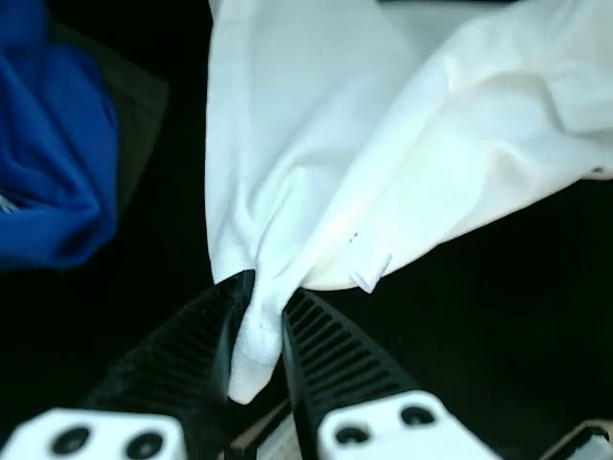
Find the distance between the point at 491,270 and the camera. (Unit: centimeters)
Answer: 28.5 centimeters
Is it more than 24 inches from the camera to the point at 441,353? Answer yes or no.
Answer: No
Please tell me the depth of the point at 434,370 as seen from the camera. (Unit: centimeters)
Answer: 29.4 centimeters
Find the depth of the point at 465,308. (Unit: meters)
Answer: 0.289 meters
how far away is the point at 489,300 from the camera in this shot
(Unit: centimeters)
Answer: 28.8 centimeters
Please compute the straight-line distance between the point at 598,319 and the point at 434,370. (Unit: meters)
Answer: 0.114 meters
